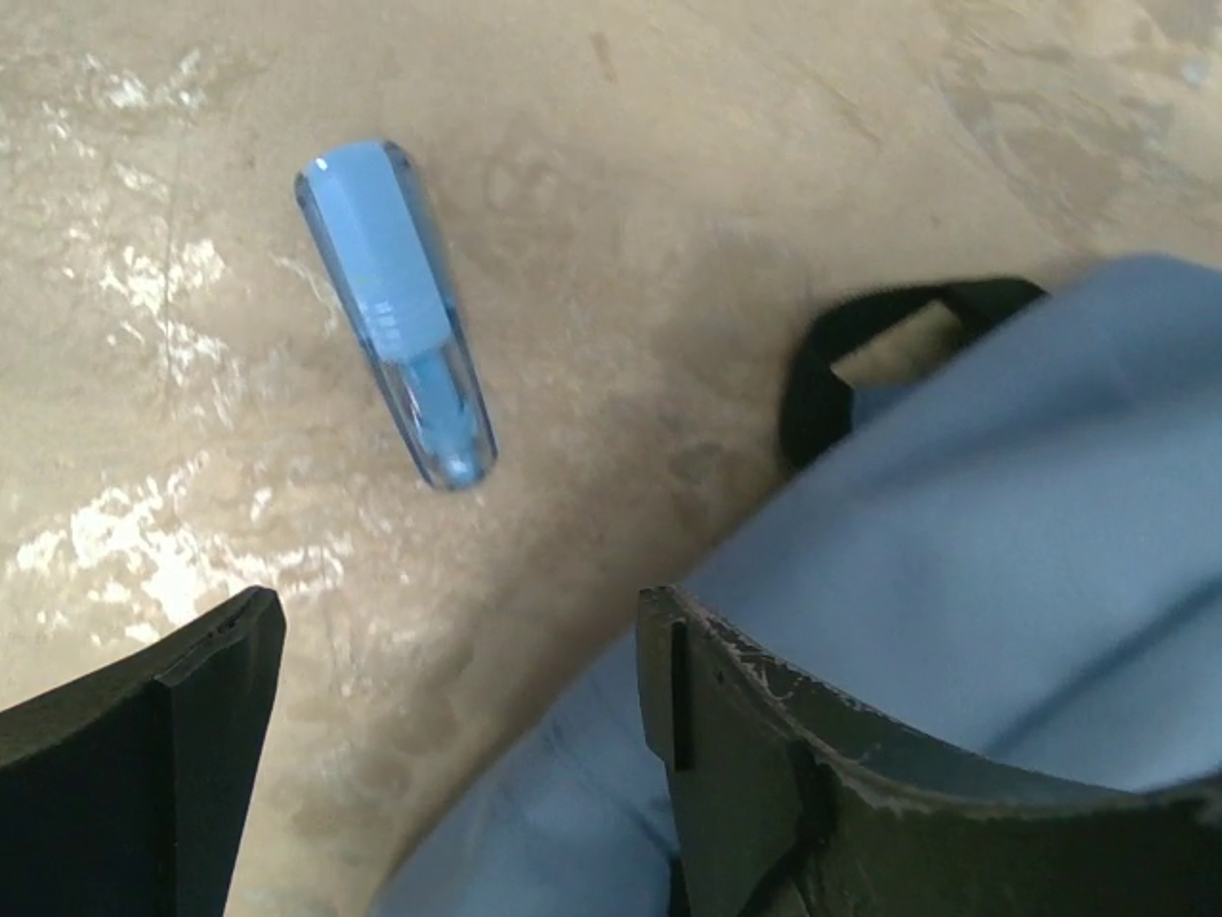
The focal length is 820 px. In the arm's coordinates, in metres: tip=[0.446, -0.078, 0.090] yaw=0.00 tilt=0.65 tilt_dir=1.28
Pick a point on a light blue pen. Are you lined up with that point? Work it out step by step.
Light blue pen: at (361, 199)
Going straight down, the gripper lands at: (423, 503)
Gap right in the picture ≈ -0.015 m
Gap up in the picture ≈ 0.075 m
Picture right, in the arm's axes = (cos(yaw), sin(yaw)) = (cos(0.00), sin(0.00)) = (1.000, 0.000)
Picture up, in the arm's axes = (-sin(yaw), cos(yaw)) = (0.000, 1.000)
Move = gap right × picture right + gap up × picture up = -0.015 × (1.000, 0.000) + 0.075 × (0.000, 1.000) = (-0.015, 0.075) m
Target = tip + move = (0.446, -0.078) + (-0.015, 0.075) = (0.431, -0.003) m
Length of the move = √((-0.015)² + 0.075²) = 0.076 m
Lined up (within 0.02 m)? 0.076 ≥ 0.02, so no
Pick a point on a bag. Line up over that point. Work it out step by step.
Bag: at (1020, 574)
Going straight down, the gripper lands at: (423, 503)
Gap right in the picture ≈ 0.110 m
Gap up in the picture ≈ 0.002 m
Picture right, in the arm's axes = (cos(yaw), sin(yaw)) = (cos(0.00), sin(0.00)) = (1.000, 0.000)
Picture up, in the arm's axes = (-sin(yaw), cos(yaw)) = (0.000, 1.000)
Move = gap right × picture right + gap up × picture up = 0.110 × (1.000, 0.000) + 0.002 × (0.000, 1.000) = (0.110, 0.002) m
Target = tip + move = (0.446, -0.078) + (0.110, 0.002) = (0.556, -0.076) m
Length of the move = √(0.110² + 0.002²) = 0.110 m
Lined up before moving (within 0.02 m)? 0.110 ≥ 0.02, so no
